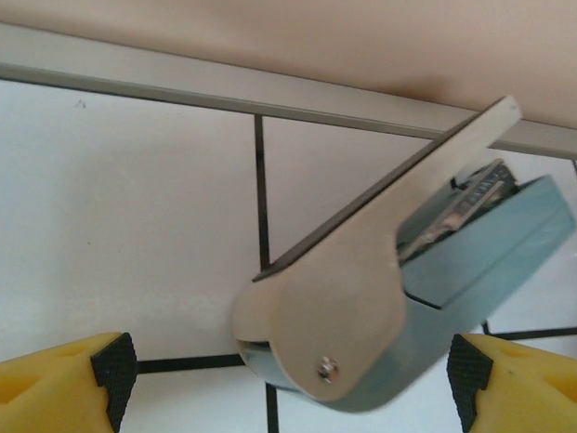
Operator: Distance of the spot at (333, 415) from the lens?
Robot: 12.7 cm
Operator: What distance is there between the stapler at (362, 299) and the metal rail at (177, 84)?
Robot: 11.3 cm
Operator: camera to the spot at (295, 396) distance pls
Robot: 12.5 cm
